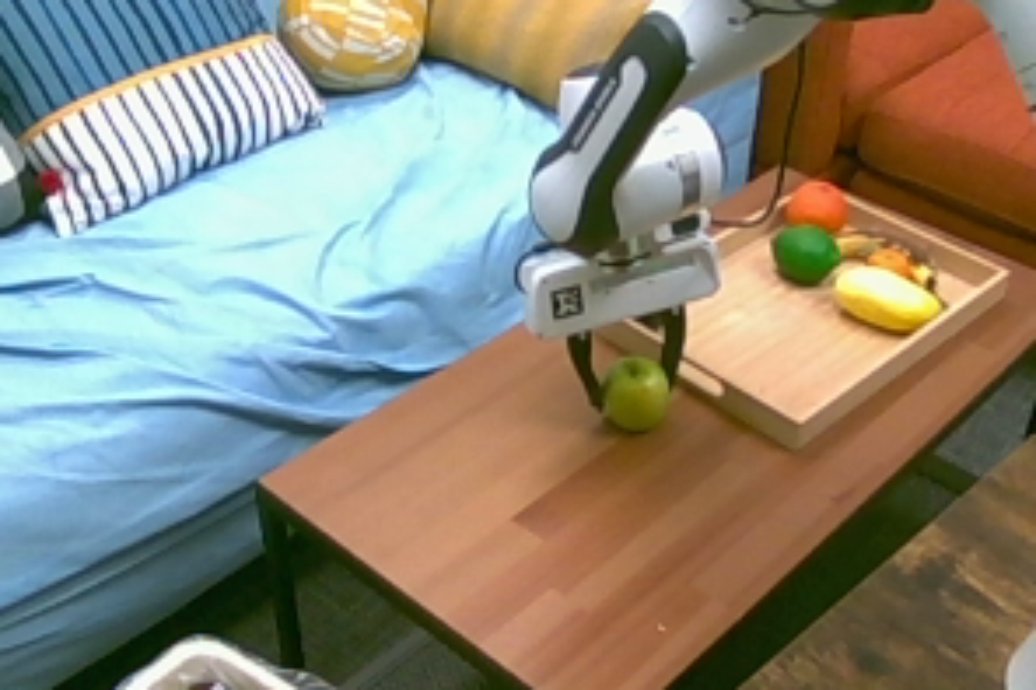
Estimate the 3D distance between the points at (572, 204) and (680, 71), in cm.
16.6
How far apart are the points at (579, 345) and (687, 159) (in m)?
0.25
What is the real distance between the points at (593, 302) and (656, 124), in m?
0.30
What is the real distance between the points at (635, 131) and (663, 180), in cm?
10.8
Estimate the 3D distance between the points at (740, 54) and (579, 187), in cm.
18.4
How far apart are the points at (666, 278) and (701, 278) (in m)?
0.04
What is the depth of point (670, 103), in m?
1.05
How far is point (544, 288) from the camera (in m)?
1.32
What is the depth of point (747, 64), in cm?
104.0
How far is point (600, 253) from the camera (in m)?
1.17
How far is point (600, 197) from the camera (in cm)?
113.2
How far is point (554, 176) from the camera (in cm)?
116.0
